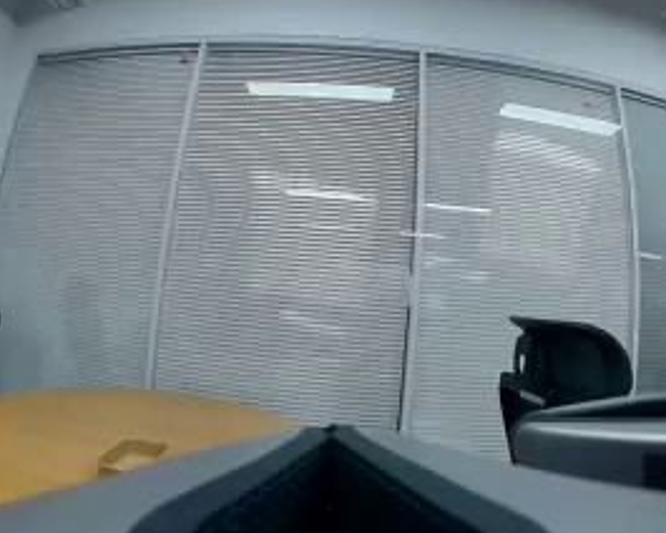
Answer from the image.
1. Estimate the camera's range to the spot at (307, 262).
approximately 1.46 m
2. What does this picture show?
An office-like room with a glass wall covered by blinds, a rounded table on the left, a chair on the right and part of a gripper at the bottom.
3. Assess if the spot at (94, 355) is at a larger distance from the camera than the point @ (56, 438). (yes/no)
yes
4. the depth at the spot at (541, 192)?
approximately 1.49 m
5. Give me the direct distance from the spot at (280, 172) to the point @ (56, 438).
approximately 1.19 m
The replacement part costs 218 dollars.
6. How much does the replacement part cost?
218 dollars
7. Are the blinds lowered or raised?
Lowered
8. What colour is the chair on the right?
Black
